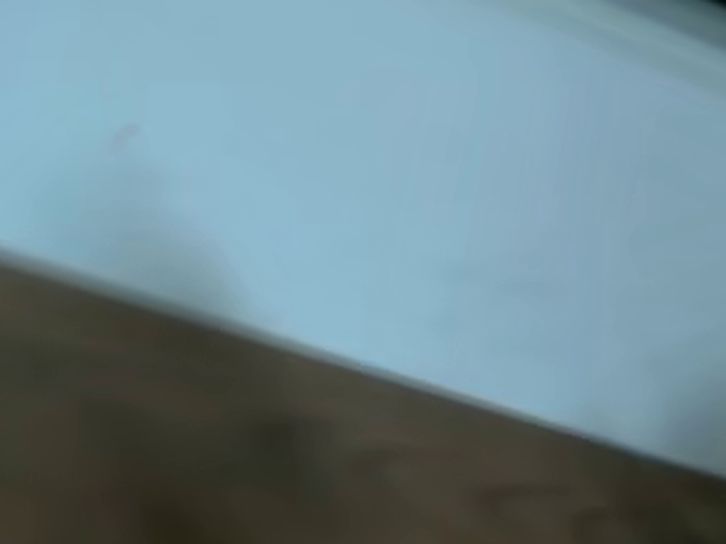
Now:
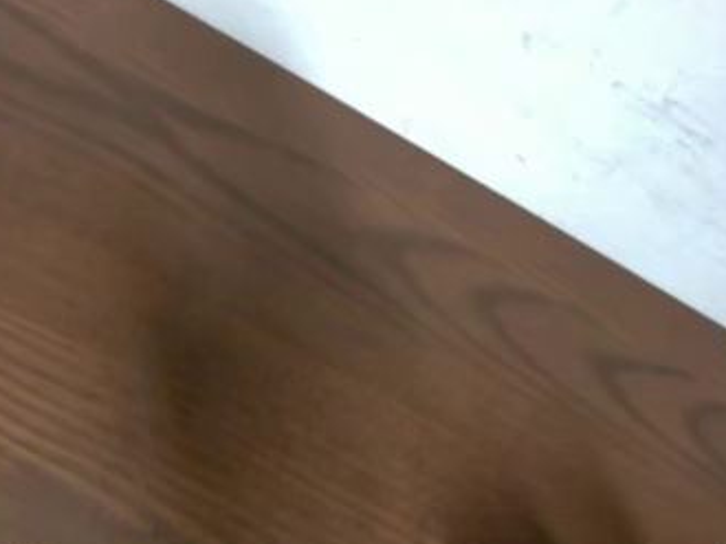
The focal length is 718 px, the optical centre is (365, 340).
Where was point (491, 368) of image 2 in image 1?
[393, 515]
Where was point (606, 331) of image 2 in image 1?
[494, 460]
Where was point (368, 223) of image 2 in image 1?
[260, 407]
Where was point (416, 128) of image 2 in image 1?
[291, 318]
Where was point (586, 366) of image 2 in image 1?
[481, 496]
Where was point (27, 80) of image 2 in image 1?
out of view
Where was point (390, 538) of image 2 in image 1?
out of view
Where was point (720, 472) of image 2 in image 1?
out of view
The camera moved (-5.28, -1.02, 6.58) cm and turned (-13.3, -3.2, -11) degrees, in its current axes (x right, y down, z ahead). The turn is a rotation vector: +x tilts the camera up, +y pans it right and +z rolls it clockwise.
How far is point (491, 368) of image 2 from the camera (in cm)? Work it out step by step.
Same point in image 1: (393, 515)
Lens distortion: small
Corrected for the turn = (393, 515) rotated by (13.3, 3.2, 11) degrees = (414, 352)
Parallax in x = 414 − 491 = -77 px
Pixels from centre = 414 − 365 = 49 px
Depth = (focal length × move right − pixels from centre × move ahead) / parallax = (718 × (-5.28) − 49 × 6.58) / (-77) = (-3791.04 − 322.42) / (-77) = -4113.46 / (-77) = 53.4 cm
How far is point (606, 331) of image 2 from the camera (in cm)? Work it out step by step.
Same point in image 1: (494, 460)
Lens distortion: small
Corrected for the turn = (494, 460) rotated by (13.3, 3.2, 11) degrees = (524, 320)
Parallax in x = 524 − 606 = -82 px
Pixels from centre = 524 − 365 = 159 px
Depth = (focal length × move right − pixels from centre × move ahead) / parallax = (718 × (-5.28) − 159 × 6.58) / (-82) = (-3791.04 − 1046.22) / (-82) = -4837.26 / (-82) = 59.0 cm
